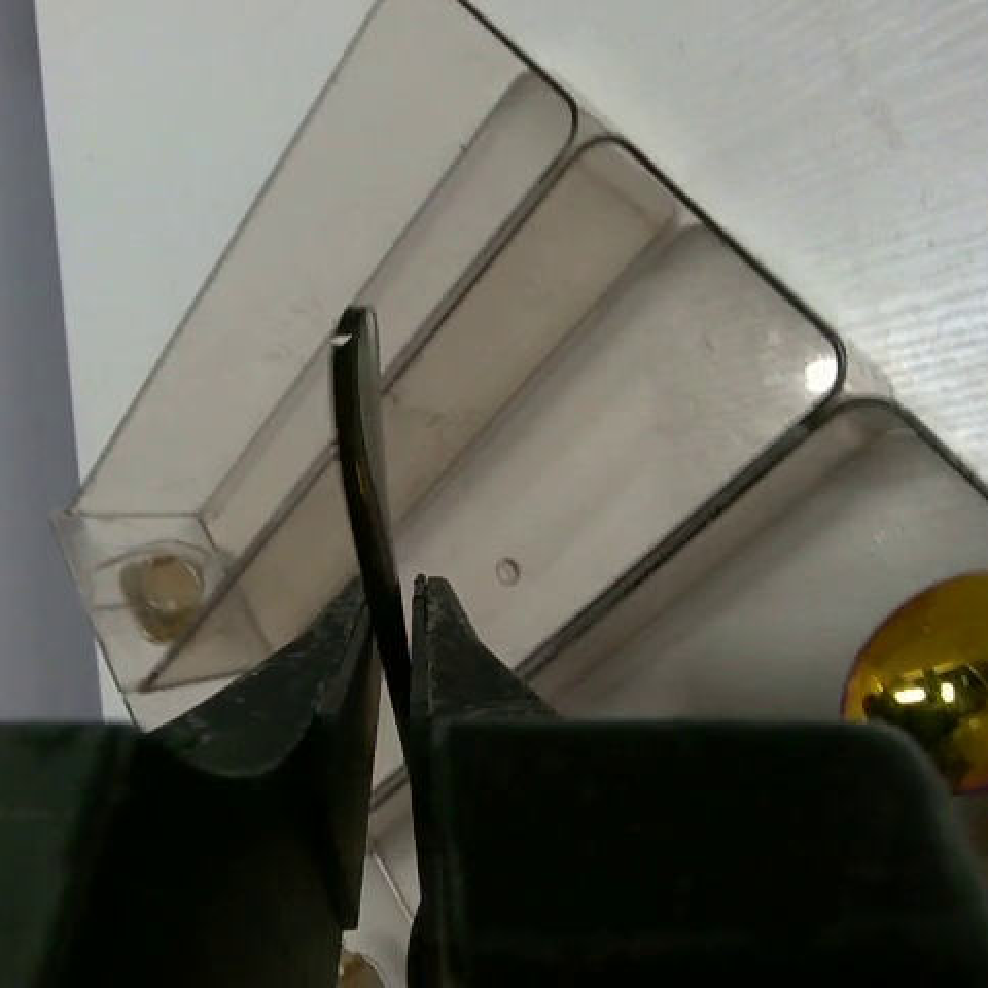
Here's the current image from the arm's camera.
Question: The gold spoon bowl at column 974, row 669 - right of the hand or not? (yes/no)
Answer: Yes.

